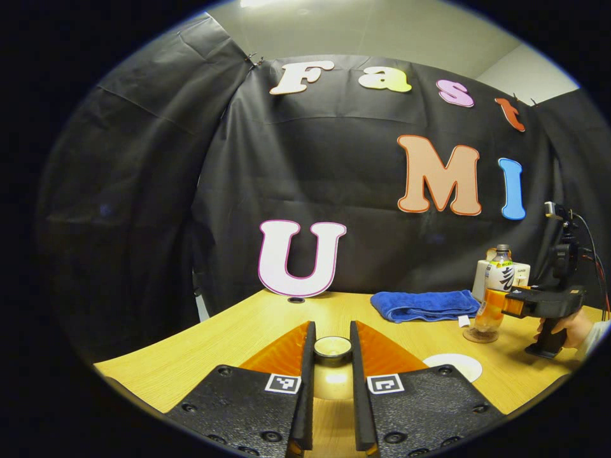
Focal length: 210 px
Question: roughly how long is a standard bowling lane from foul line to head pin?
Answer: about 18 metres (60 feet)

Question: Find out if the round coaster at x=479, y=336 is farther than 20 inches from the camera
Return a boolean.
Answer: False

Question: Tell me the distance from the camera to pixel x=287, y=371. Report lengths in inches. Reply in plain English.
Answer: I'd estimate 3.2 inches.

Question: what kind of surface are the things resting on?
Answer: a light wooden table

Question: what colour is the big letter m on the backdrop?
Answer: the m is a tan orange colour with a darker orange edge.

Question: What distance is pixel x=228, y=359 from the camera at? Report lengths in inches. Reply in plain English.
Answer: That's 9.2 inches.

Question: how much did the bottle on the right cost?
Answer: i can't tell the price of the bottle from the photo.

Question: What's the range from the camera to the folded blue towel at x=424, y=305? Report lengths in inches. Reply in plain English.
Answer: I'd say 17.3 inches.

